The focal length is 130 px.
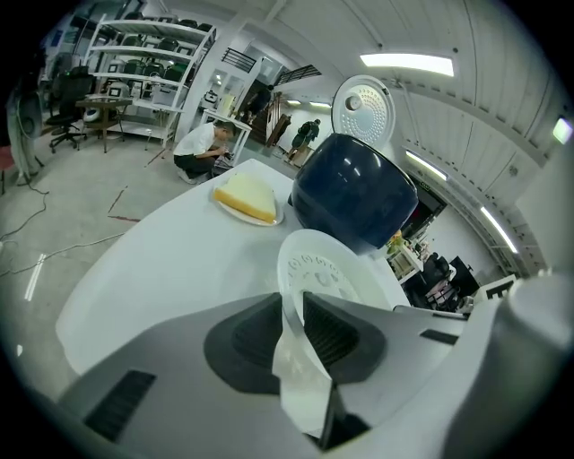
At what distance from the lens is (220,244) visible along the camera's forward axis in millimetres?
164

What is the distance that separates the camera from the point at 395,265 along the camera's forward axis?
2.964m

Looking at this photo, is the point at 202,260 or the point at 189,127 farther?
the point at 189,127

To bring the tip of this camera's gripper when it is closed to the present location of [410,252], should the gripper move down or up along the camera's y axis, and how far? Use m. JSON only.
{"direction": "down", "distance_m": 0.301}

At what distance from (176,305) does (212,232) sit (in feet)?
0.331

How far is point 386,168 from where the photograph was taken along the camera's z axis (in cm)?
17.8

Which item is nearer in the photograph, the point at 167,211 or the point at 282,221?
the point at 167,211

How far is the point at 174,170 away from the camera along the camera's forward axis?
1279 millimetres

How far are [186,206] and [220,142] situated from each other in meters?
1.566

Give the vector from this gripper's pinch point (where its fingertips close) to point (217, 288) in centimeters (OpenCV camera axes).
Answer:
(-8.4, 0.9, 1.5)

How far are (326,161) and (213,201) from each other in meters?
0.209

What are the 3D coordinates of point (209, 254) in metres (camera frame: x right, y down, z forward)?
(-0.096, 0.031, 0.146)

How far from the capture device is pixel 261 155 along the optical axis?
9.439 feet

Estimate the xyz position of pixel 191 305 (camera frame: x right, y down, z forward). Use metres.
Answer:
(-0.091, 0.071, 0.099)

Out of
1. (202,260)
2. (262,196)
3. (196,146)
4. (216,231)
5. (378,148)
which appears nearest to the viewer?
(202,260)

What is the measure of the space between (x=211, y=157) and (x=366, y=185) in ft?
4.993

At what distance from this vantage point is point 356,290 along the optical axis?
17.8 cm

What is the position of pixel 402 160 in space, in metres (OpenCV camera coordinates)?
(3.331, -2.008, 3.111)

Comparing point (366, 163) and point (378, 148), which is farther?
point (378, 148)

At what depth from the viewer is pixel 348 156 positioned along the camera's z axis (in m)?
0.201

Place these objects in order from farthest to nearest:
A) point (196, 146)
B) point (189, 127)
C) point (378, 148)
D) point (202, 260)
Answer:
point (189, 127) > point (196, 146) > point (378, 148) > point (202, 260)

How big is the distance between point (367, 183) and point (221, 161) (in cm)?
193.8

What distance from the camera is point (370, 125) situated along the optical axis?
1.118ft

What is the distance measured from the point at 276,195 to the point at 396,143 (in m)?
4.146

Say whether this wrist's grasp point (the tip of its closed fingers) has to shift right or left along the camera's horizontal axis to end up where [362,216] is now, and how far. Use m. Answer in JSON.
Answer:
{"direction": "right", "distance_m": 0.114}

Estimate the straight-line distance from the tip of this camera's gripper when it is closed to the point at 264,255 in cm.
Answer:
9.4

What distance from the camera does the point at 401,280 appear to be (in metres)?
1.398
